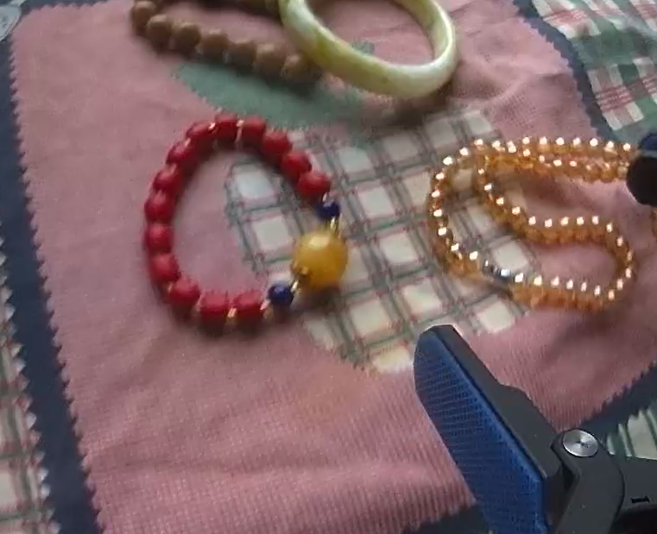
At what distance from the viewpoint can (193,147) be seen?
0.17 meters

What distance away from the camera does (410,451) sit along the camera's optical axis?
147 millimetres

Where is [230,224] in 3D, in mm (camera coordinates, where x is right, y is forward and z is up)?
(-31, 166, 13)

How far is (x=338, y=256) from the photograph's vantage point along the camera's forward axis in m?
0.16

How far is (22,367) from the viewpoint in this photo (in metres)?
0.13

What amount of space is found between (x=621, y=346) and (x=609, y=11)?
0.19 m

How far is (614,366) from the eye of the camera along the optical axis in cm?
17.7

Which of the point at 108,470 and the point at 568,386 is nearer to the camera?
the point at 108,470

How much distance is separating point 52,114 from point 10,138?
18 mm

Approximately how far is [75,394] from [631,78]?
284mm

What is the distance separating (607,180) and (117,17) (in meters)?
0.21

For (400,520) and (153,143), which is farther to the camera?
(153,143)

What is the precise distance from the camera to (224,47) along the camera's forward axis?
0.606 feet

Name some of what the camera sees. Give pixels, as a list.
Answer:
- red bead bracelet [237, 228]
- pale green bangle [366, 20]
- brown bead string [211, 36]

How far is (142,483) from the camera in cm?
13.1

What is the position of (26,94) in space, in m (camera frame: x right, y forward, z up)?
(-0.109, 0.164, 0.062)

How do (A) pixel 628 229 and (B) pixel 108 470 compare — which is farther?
(A) pixel 628 229

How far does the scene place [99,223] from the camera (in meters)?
0.16
